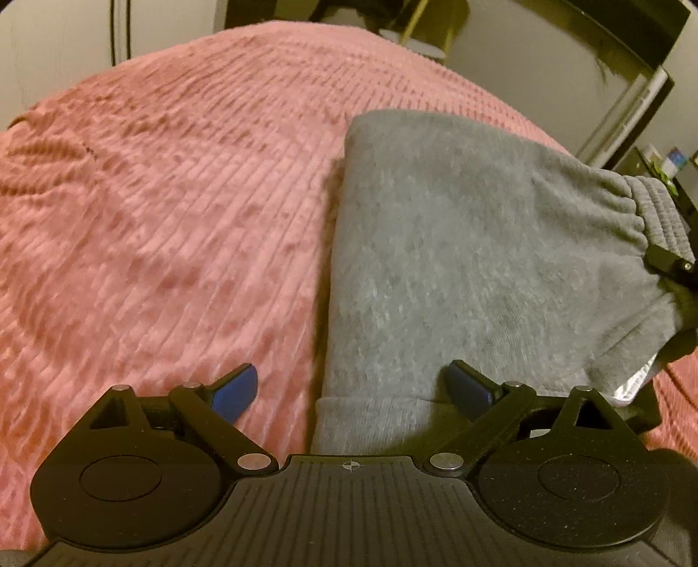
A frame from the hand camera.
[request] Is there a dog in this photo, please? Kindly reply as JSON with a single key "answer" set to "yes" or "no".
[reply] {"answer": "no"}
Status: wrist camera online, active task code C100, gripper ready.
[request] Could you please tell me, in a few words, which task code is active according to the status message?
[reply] C100
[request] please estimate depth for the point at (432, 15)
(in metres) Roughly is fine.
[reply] ~1.34 m
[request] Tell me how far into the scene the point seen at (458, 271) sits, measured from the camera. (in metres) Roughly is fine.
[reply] ~0.17 m
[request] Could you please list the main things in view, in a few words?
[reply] Grey folded fabric item, pink bedspread, black gripper
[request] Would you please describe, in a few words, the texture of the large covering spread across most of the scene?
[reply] Ribbed, with raised parallel lines
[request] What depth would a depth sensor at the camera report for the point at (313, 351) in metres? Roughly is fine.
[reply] ~0.18 m
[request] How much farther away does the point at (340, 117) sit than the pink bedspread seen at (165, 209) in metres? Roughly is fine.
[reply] ~0.12 m
